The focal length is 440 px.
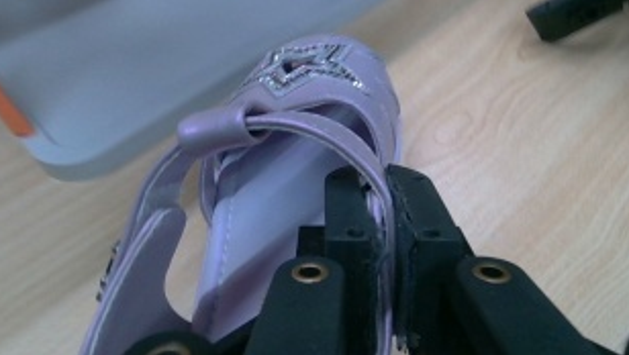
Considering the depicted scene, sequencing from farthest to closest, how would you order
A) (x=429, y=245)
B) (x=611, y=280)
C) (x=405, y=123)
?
(x=405, y=123)
(x=611, y=280)
(x=429, y=245)

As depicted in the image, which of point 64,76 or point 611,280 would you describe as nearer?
point 611,280

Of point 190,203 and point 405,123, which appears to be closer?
point 190,203

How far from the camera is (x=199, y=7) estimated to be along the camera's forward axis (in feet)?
0.82

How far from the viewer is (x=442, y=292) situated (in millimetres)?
79

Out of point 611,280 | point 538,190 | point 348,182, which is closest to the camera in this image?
point 348,182

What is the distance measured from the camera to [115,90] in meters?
0.21

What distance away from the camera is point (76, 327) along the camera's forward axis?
16.0 cm

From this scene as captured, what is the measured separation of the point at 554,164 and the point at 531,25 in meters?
0.10

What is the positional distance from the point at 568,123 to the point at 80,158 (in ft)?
0.72

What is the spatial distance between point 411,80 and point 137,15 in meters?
0.15

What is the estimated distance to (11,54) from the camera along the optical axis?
0.752ft

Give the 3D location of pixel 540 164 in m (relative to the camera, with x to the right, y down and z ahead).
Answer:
(0.101, -0.006, 0.194)

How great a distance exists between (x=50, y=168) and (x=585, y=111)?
0.25 metres

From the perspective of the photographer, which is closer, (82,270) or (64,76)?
(82,270)

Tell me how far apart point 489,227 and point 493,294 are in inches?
4.73

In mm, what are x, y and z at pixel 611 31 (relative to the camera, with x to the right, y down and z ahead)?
(170, -83, 246)

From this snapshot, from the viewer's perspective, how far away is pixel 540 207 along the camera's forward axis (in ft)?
0.60

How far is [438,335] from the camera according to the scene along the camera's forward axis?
0.262 ft

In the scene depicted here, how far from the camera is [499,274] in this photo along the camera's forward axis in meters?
0.07

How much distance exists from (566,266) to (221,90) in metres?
0.17

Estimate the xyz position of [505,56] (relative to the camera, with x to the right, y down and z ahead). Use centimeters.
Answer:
(10.3, -6.5, 23.5)

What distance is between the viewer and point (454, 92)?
0.22 metres
